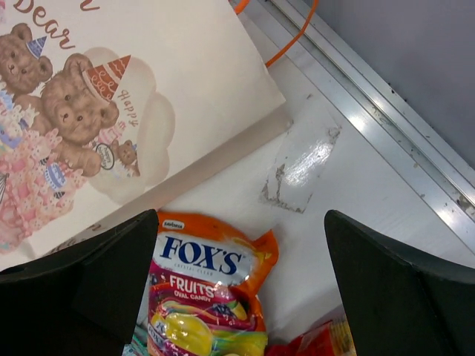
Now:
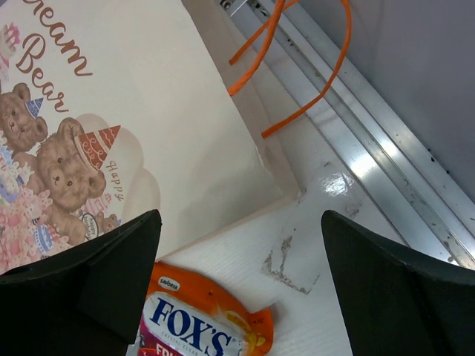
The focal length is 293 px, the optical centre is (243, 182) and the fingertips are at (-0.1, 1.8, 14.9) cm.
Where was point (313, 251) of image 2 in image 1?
[305, 174]
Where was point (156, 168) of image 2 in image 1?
[169, 91]
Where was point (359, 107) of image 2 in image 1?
[332, 50]
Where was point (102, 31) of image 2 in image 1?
out of view
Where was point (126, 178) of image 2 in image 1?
[139, 104]
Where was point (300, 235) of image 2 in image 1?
[291, 162]
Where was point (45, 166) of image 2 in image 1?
[51, 105]
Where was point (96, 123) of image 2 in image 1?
[105, 56]
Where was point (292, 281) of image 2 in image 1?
[288, 204]
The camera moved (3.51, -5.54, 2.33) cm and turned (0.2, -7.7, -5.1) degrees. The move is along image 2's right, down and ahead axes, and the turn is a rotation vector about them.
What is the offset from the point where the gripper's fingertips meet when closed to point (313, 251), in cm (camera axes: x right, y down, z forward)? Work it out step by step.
Same point in image 1: (305, 174)
Lens distortion: small
Without the rotation = (305, 174) rotated by (-0.2, 7.7, 5.1) degrees = (348, 182)
Parallax in y = 182 - 251 = -69 px
Pixels from centre = 182 - 182 = 0 px
Depth = (focal length × move down - pixels from centre × move ahead) / parallax = (293 × (-5.54) - 0 × 2.33) / (-69) = (-1623.22 - 0) / (-69) = -1623.22 / (-69) = 23.5 cm
Right of the camera = (x - centre x) × depth / focal length = (313 - 243) × 23.5 / 293 = 5.6 cm
Down from the camera = (y - centre y) × depth / focal length = (251 - 182) × 23.5 / 293 = 5.5 cm
From the fingertips = (right, down, depth) - fingertips = (5.6, 5.5, 23.5) - (-0.1, 1.8, 14.9) = (5.7, 3.7, 8.6) cm
Between the fingers? no
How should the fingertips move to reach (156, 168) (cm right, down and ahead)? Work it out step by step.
Same point in image 1: (169, 91)
Lens distortion: small
Without the rotation = (169, 91) rotated by (-0.2, 7.7, 5.1) degrees = (218, 90)
Parallax in y = 90 - 168 = -78 px
Pixels from centre = 90 - 182 = -92 px
Depth = (focal length × move down - pixels from centre × move ahead) / parallax = (293 × (-5.54) - (-92) × 2.33) / (-78) = (-1623.22 - (-214.36)) / (-78) = -1408.86 / (-78) = 18.1 cm
Right of the camera = (x - centre x) × depth / focal length = (156 - 243) × 18.1 / 293 = -5.4 cm
Down from the camera = (y - centre y) × depth / focal length = (168 - 182) × 18.1 / 293 = -0.9 cm
From the fingertips = (right, down, depth) - fingertips = (-5.4, -0.9, 18.1) - (-0.1, 1.8, 14.9) = (-5.3, -2.7, 3.2) cm
Between the fingers? no
